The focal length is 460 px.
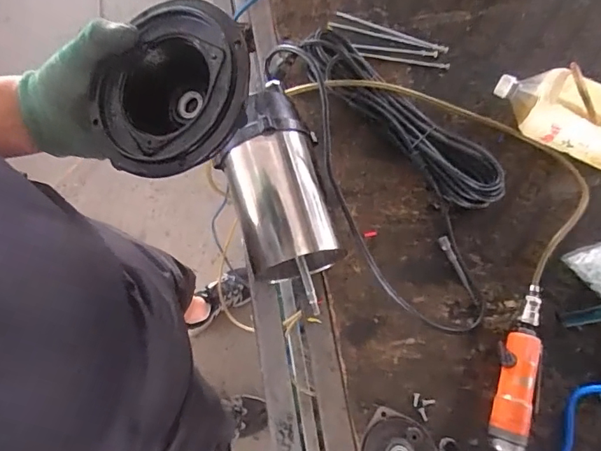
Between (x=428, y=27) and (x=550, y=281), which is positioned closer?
(x=550, y=281)

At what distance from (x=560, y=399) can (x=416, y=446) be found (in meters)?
0.19

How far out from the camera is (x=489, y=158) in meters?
0.63

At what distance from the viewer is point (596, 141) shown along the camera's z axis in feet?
2.09

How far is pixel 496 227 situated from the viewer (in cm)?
66.3

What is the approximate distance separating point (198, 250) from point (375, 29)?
0.96 meters

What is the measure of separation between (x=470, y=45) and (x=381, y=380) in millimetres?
543

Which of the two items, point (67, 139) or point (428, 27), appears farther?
point (428, 27)

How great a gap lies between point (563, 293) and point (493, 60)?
1.229ft

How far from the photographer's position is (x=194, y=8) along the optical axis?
0.36 metres

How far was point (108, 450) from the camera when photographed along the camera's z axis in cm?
32.8

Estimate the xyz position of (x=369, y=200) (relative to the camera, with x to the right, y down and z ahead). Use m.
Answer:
(0.099, -0.035, 0.671)

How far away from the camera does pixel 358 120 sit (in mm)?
708

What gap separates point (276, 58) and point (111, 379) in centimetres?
54.0

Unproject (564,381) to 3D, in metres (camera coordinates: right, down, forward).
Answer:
(0.331, 0.195, 0.594)

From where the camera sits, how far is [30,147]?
418 mm

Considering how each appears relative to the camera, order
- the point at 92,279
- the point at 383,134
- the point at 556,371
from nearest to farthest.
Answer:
1. the point at 92,279
2. the point at 556,371
3. the point at 383,134

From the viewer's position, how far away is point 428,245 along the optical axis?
2.142 feet

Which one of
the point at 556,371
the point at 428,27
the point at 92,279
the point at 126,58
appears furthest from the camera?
the point at 428,27

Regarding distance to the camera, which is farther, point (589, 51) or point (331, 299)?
point (589, 51)

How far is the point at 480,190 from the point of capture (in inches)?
24.71

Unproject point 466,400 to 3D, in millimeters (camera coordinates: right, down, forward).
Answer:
(206, 217, 585)

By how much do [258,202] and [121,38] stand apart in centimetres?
26.2
